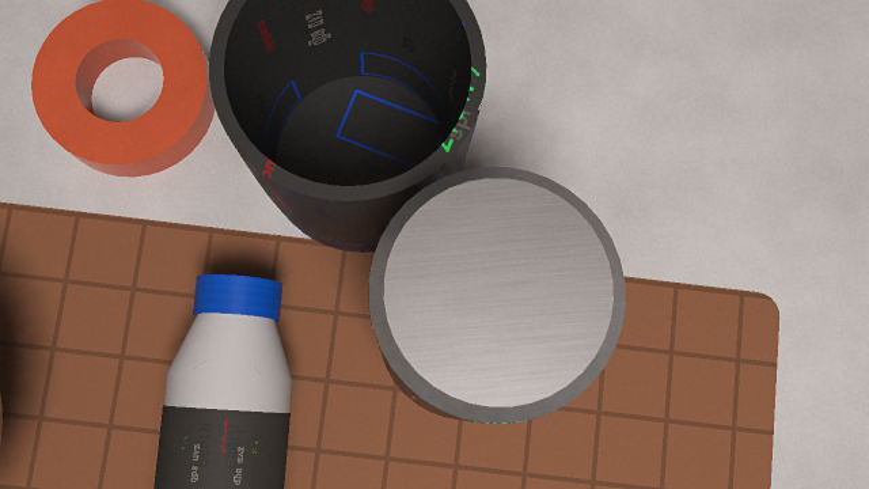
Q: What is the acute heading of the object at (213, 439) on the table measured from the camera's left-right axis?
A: 86 degrees
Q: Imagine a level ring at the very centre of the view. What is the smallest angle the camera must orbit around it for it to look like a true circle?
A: 10 degrees
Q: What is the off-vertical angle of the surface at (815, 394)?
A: 90 degrees
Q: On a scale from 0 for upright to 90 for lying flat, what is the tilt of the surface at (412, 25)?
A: 1 degree
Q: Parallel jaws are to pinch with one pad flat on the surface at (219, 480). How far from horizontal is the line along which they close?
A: 81 degrees
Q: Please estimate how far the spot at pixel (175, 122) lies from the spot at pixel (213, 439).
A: 11.8 centimeters
